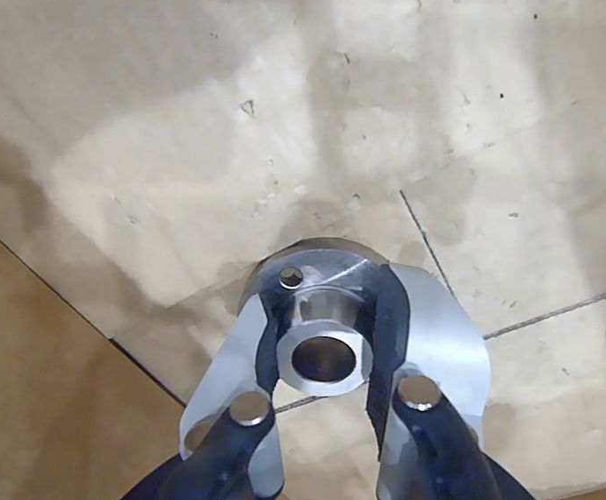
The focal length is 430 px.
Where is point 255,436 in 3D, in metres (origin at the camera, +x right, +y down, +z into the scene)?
(-0.009, 0.037, 0.080)

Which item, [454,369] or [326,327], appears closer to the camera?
[454,369]

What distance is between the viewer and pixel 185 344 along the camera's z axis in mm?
166

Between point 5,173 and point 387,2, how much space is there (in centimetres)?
11.8

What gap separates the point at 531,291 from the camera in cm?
14.1

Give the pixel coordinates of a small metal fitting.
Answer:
(312, 284)

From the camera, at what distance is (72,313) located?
0.16 meters

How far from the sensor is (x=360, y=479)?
199 mm

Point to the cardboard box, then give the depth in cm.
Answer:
(501, 78), 10.8 cm

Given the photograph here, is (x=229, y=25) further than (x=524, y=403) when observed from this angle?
No

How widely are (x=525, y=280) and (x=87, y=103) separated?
0.470 ft

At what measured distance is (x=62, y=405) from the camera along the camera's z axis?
0.14 m

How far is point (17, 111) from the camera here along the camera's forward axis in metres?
0.12

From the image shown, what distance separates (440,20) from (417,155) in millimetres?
35

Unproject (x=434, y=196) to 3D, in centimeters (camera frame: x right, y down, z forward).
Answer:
(3.9, -1.4, 12.7)

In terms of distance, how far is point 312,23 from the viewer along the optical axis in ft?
0.35

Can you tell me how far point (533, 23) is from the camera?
10.1 cm

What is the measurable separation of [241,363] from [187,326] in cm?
6.6

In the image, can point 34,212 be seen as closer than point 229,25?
No
